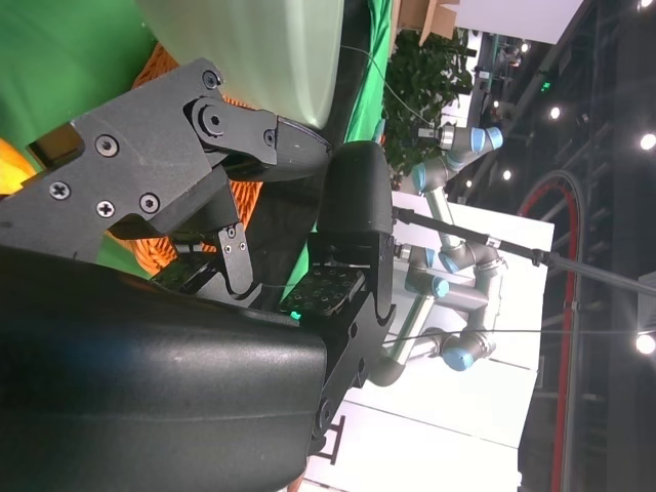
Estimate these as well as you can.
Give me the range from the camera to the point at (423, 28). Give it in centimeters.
approximately 212 cm
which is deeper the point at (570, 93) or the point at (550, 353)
the point at (570, 93)
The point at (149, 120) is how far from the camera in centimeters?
approximately 10 cm
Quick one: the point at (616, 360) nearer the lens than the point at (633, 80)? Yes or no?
yes
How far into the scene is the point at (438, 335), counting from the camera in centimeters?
approximately 163 cm
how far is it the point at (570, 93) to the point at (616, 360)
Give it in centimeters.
approximately 295 cm
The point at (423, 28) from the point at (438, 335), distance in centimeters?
approximately 161 cm
